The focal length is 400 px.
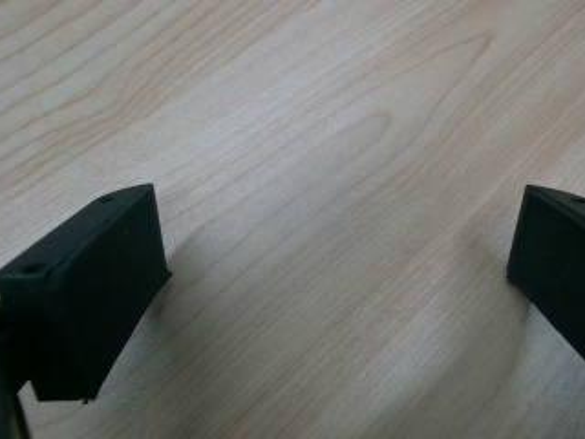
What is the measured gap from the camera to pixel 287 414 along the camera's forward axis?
8.7cm

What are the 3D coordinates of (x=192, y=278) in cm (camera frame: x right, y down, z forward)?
(-2.4, 1.5, 9.9)

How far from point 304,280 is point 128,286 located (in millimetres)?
40

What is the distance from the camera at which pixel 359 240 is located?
102mm

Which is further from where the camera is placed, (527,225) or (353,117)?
(353,117)

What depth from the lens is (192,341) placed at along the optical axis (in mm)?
93

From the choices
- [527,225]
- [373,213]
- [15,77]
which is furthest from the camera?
[15,77]

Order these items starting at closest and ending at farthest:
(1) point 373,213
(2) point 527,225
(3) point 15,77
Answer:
(2) point 527,225 → (1) point 373,213 → (3) point 15,77

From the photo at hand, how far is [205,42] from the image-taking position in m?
0.129

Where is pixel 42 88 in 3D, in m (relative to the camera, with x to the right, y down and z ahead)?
(-0.075, -0.040, 0.124)

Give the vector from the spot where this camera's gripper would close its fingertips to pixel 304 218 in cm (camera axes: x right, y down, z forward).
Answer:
(-0.8, 0.4, -0.3)

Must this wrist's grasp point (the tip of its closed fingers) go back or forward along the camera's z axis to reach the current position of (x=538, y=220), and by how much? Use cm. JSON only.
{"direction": "back", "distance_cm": 2.9}

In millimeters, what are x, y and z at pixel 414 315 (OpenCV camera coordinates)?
(29, 23, 94)

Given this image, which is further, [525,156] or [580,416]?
[525,156]

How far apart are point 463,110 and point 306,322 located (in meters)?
0.078

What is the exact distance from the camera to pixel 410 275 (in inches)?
3.84

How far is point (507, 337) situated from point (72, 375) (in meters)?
0.090

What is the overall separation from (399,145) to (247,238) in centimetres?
5.0

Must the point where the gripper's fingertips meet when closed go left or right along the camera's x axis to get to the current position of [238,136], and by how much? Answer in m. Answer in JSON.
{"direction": "left", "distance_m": 0.026}

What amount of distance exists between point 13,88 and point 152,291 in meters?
0.087

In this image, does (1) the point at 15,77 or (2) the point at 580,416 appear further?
(1) the point at 15,77

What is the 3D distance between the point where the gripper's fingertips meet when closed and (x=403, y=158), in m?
0.024

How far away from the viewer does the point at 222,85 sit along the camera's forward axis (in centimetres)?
12.2

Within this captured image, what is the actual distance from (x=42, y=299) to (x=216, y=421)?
4.7cm

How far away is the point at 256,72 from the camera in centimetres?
12.4

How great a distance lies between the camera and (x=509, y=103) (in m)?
0.117

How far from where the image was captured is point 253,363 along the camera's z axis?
0.091 metres
